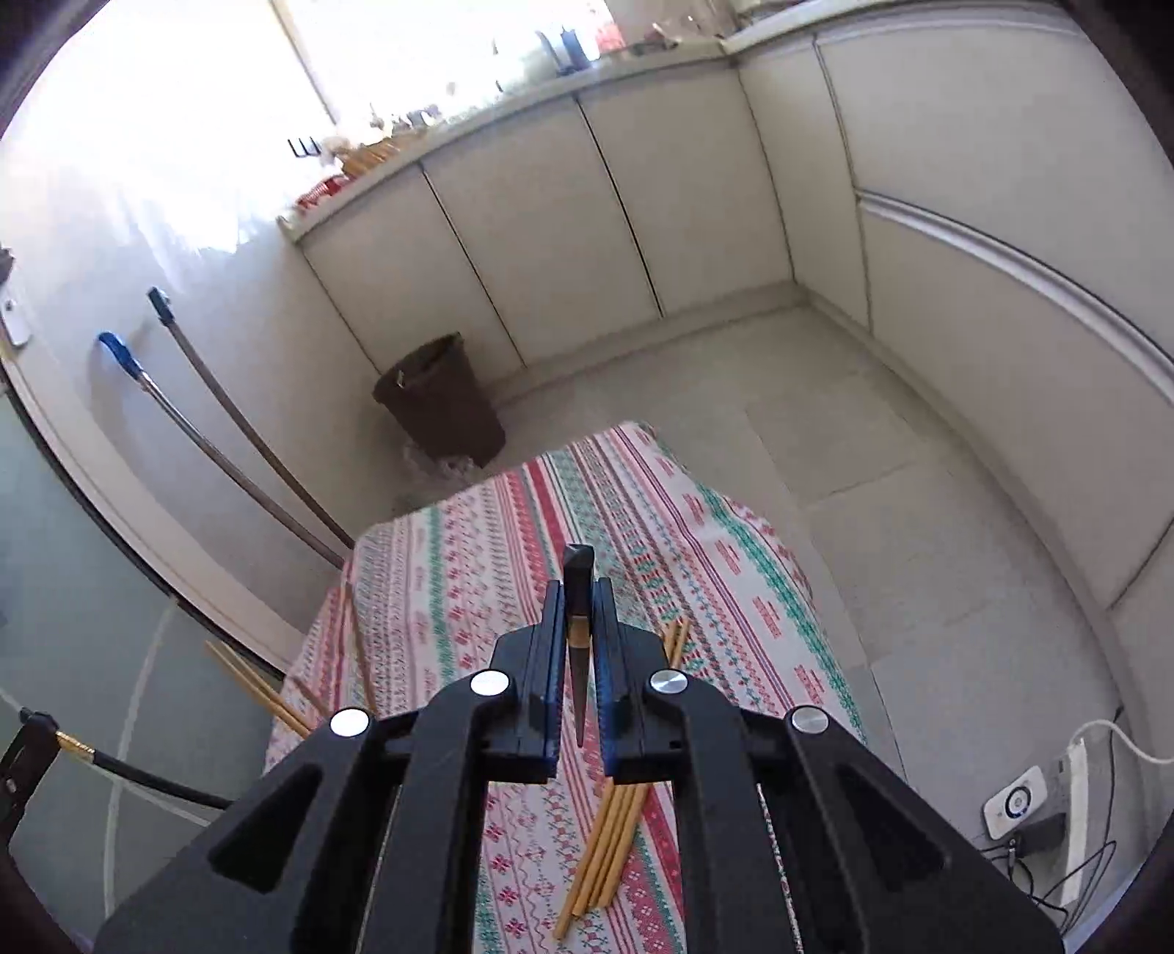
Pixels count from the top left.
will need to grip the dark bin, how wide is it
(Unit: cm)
21.1 centimetres
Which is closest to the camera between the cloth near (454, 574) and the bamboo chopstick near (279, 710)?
The bamboo chopstick
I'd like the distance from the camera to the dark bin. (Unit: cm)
94.3 centimetres
